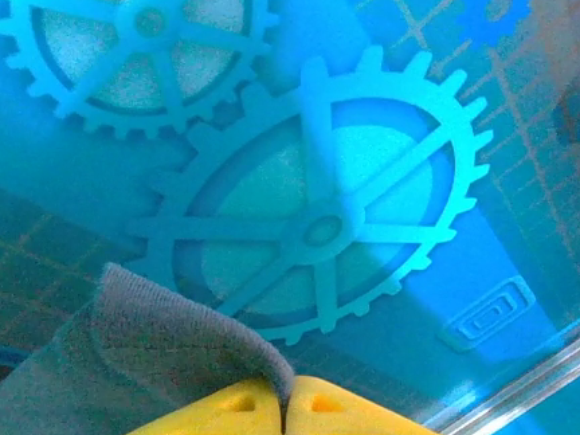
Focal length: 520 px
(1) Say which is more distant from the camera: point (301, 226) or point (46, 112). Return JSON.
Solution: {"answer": "point (301, 226)"}
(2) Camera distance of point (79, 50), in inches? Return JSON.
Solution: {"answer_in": 9.0}
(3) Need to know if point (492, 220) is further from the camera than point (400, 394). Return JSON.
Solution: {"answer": false}
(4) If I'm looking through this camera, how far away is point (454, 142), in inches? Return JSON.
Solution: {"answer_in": 14.9}
